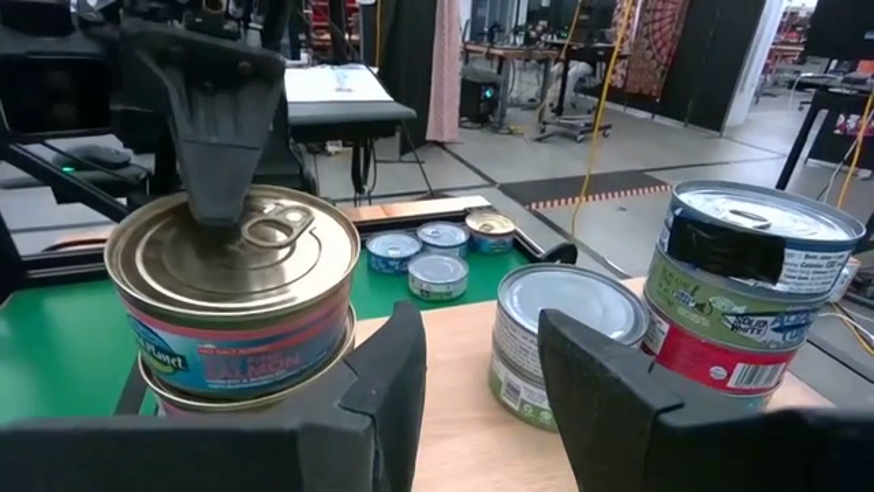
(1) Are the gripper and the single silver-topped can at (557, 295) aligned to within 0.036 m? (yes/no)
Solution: No.
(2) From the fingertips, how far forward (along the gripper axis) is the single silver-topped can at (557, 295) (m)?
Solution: 0.139
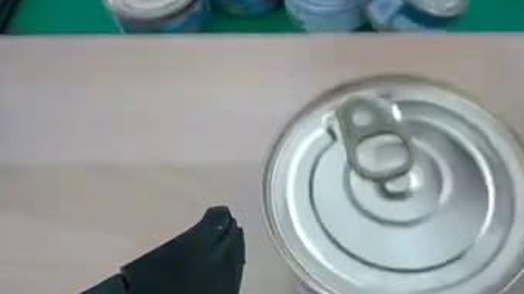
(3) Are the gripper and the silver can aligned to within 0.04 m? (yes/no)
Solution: Yes.
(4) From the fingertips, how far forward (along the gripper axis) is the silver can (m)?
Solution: 0.038
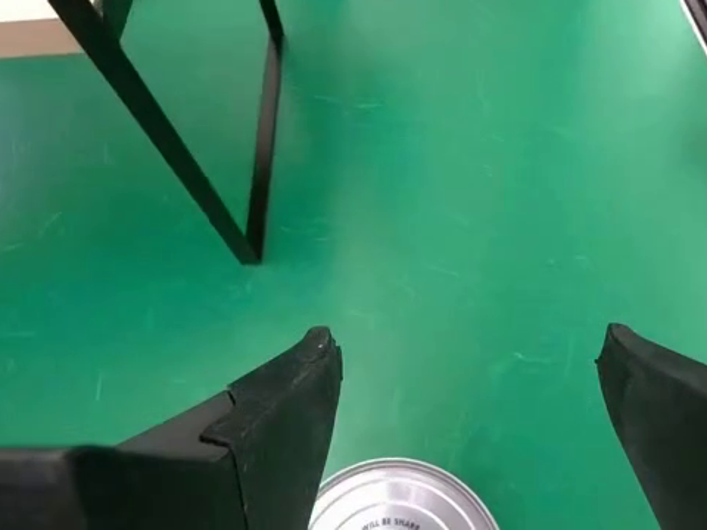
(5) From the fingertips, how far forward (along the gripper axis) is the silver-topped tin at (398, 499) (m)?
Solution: 0.037
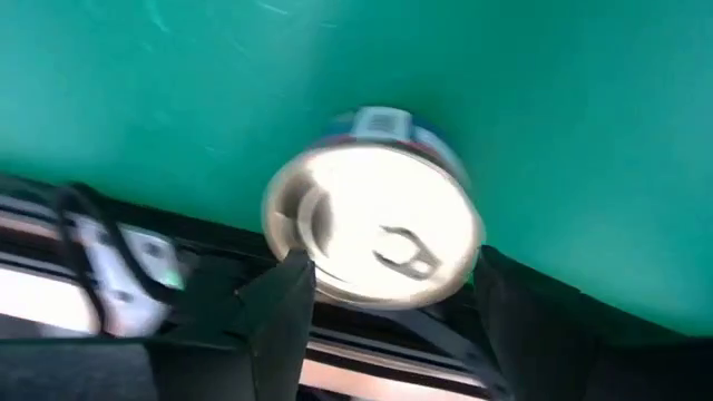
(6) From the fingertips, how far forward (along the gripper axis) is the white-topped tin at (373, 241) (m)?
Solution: 0.040
